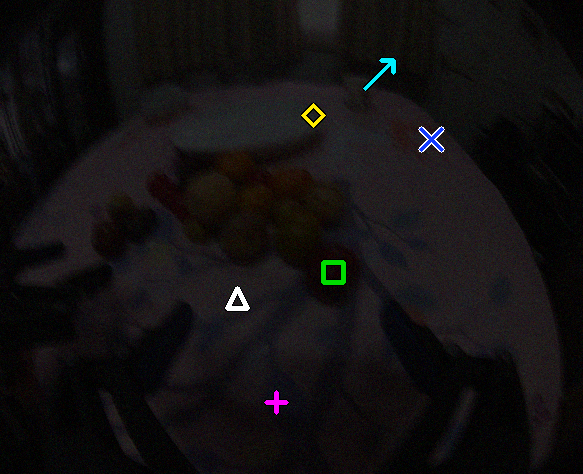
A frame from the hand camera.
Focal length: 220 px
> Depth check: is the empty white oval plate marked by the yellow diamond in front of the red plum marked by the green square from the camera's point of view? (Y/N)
N.
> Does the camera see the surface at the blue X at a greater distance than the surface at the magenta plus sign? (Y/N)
Y.
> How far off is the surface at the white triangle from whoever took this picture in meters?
Roughly 0.162 meters.
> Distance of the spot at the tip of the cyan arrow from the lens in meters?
Roughly 0.636 meters.
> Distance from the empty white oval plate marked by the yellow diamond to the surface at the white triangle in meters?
Roughly 0.340 meters.
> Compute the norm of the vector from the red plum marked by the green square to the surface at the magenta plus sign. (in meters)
Roughly 0.094 meters.
